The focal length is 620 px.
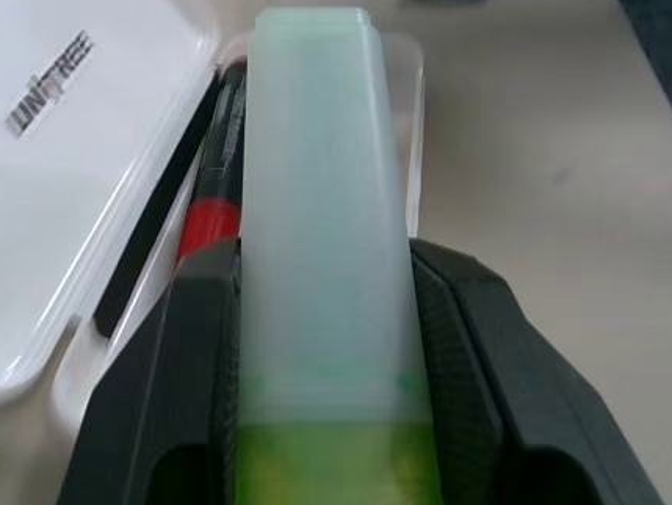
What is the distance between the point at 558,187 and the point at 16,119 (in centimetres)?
17.9

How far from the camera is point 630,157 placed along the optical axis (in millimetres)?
231

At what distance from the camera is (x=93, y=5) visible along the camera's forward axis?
0.212 meters

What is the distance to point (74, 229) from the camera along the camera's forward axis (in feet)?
0.583

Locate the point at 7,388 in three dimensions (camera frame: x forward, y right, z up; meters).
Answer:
(0.143, -0.079, -0.033)

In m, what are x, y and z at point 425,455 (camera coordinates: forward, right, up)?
(0.077, 0.011, -0.025)

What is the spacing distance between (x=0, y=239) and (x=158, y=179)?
0.059 meters

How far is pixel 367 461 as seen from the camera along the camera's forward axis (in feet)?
0.249

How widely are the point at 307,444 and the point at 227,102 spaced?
0.177 m

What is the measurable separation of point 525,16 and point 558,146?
101mm

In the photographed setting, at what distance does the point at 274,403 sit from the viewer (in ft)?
0.258

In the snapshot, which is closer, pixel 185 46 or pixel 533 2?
pixel 185 46

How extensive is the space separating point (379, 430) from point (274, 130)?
0.171ft

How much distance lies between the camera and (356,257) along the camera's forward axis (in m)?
0.090

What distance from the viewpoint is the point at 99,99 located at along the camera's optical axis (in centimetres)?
20.2

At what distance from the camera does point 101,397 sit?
0.207 ft

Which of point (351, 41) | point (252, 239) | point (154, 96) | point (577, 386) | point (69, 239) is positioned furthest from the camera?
point (154, 96)

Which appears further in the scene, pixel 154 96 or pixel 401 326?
pixel 154 96

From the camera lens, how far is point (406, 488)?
0.075 metres

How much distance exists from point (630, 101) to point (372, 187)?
0.200 metres

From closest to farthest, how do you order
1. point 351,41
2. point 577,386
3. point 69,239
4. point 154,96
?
point 577,386, point 351,41, point 69,239, point 154,96

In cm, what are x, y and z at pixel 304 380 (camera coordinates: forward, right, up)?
(8.0, -0.4, -1.6)

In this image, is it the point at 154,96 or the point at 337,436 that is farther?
the point at 154,96
